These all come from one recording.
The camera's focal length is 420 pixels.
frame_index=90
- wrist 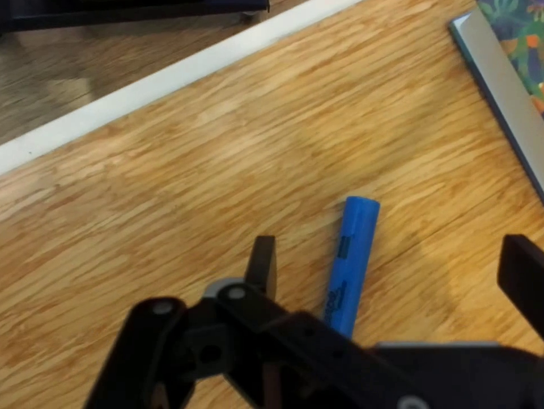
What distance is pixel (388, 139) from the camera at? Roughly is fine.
Approximately 23 centimetres
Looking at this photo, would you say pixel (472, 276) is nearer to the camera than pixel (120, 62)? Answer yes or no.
Yes
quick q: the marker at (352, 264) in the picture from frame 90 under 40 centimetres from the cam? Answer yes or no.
Yes
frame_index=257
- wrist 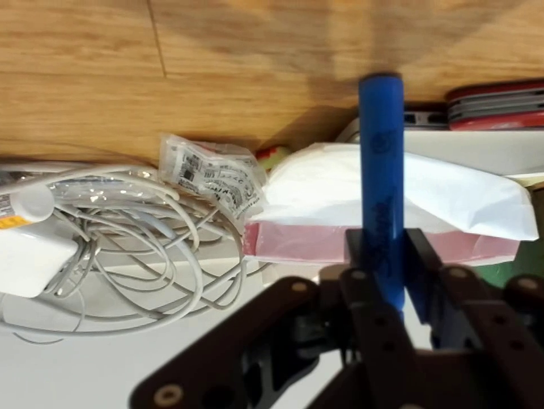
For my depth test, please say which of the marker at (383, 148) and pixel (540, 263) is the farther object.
Pixel (540, 263)
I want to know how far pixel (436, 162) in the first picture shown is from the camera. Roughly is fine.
Approximately 23 centimetres
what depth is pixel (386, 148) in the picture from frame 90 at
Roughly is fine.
Approximately 23 centimetres
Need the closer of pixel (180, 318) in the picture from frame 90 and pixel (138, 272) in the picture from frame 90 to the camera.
Pixel (180, 318) in the picture from frame 90
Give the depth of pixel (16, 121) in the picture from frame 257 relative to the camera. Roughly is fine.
Approximately 19 centimetres
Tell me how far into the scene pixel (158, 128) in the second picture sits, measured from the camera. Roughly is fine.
Approximately 20 centimetres
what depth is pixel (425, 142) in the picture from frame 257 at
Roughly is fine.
Approximately 20 centimetres
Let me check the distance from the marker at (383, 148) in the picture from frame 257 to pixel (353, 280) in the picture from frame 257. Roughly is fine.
Approximately 6 centimetres
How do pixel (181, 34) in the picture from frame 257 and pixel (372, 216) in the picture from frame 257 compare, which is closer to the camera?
Pixel (181, 34) in the picture from frame 257
